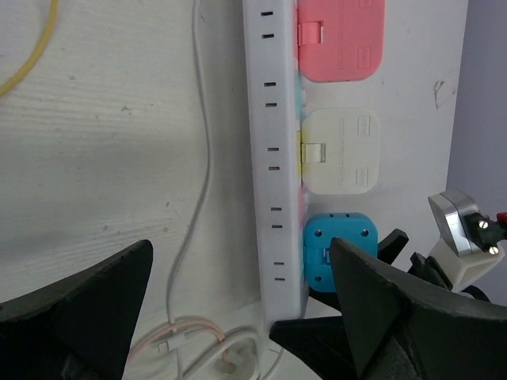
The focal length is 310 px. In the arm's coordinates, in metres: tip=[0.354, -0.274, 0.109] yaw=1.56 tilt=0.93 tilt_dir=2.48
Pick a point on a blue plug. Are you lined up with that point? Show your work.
Blue plug: at (345, 227)
Spot straight below the gripper: (161, 210)
Gap right in the picture ~ 0.118 m
Gap up in the picture ~ -0.017 m
Picture right, in the arm's axes = (cos(yaw), sin(yaw)) = (cos(1.56), sin(1.56)) = (0.011, 1.000)
Picture up, in the arm's axes = (-sin(yaw), cos(yaw)) = (-1.000, 0.011)
Move = gap right * picture right + gap up * picture up = 0.118 * (0.011, 1.000) + (-0.017) * (-1.000, 0.011) = (0.018, 0.118) m
New position = tip + move = (0.354, -0.274) + (0.018, 0.118) = (0.372, -0.156) m
Distance to move = sqrt(0.018**2 + 0.118**2) = 0.119 m
Lined up (within 0.02 m)? 0.119 >= 0.02, so no
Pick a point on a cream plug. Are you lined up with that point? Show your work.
Cream plug: at (341, 150)
Spot straight below the gripper: (161, 210)
Gap right in the picture ~ 0.103 m
Gap up in the picture ~ 0.043 m
Picture right, in the arm's axes = (cos(yaw), sin(yaw)) = (cos(1.56), sin(1.56)) = (0.011, 1.000)
Picture up, in the arm's axes = (-sin(yaw), cos(yaw)) = (-1.000, 0.011)
Move = gap right * picture right + gap up * picture up = 0.103 * (0.011, 1.000) + 0.043 * (-1.000, 0.011) = (-0.042, 0.103) m
New position = tip + move = (0.354, -0.274) + (-0.042, 0.103) = (0.312, -0.171) m
Distance to move = sqrt((-0.042)**2 + 0.103**2) = 0.111 m
Lined up (within 0.02 m)? 0.111 >= 0.02, so no
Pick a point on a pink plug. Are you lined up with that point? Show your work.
Pink plug: at (341, 39)
Spot straight below the gripper: (161, 210)
Gap right in the picture ~ 0.092 m
Gap up in the picture ~ 0.115 m
Picture right, in the arm's axes = (cos(yaw), sin(yaw)) = (cos(1.56), sin(1.56)) = (0.011, 1.000)
Picture up, in the arm's axes = (-sin(yaw), cos(yaw)) = (-1.000, 0.011)
Move = gap right * picture right + gap up * picture up = 0.092 * (0.011, 1.000) + 0.115 * (-1.000, 0.011) = (-0.114, 0.093) m
New position = tip + move = (0.354, -0.274) + (-0.114, 0.093) = (0.240, -0.181) m
Distance to move = sqrt((-0.114)**2 + 0.093**2) = 0.147 m
Lined up (within 0.02 m)? 0.147 >= 0.02, so no
